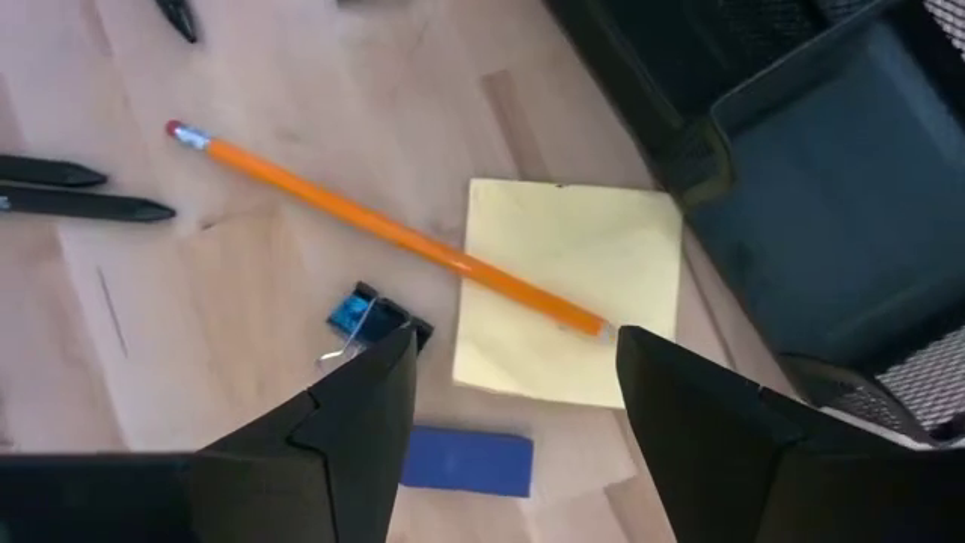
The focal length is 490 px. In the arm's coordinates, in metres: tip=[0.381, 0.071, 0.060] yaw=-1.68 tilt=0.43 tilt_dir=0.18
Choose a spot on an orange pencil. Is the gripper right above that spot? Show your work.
Orange pencil: at (581, 319)
Where the gripper would land: (533, 330)
Gap right in the picture: about 0.017 m
Gap up in the picture: about 0.005 m
Picture right, in the arm's axes = (cos(yaw), sin(yaw)) = (cos(-1.68), sin(-1.68)) = (-0.109, -0.994)
Picture up, in the arm's axes = (-sin(yaw), cos(yaw)) = (0.994, -0.109)
Move = gap right * picture right + gap up * picture up = 0.017 * (-0.109, -0.994) + 0.005 * (0.994, -0.109) = (0.003, -0.017) m
New position = tip + move = (0.381, 0.071) + (0.003, -0.017) = (0.384, 0.054) m
Length of the move = sqrt(0.003^2 + (-0.017)^2) = 0.017 m
Lined up (within 0.02 m)? 0.017 < 0.02, so yes
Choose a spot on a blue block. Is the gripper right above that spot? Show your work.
Blue block: at (457, 460)
Where the gripper would land: (533, 330)
Gap right in the picture: about -0.026 m
Gap up in the picture: about -0.045 m
Picture right, in the arm's axes = (cos(yaw), sin(yaw)) = (cos(-1.68), sin(-1.68)) = (-0.109, -0.994)
Picture up, in the arm's axes = (-sin(yaw), cos(yaw)) = (0.994, -0.109)
Move = gap right * picture right + gap up * picture up = -0.026 * (-0.109, -0.994) + (-0.045) * (0.994, -0.109) = (-0.042, 0.031) m
New position = tip + move = (0.381, 0.071) + (-0.042, 0.031) = (0.339, 0.102) m
Length of the move = sqrt((-0.042)^2 + 0.031^2) = 0.052 m
Lined up (within 0.02 m)? 0.052 >= 0.02, so no
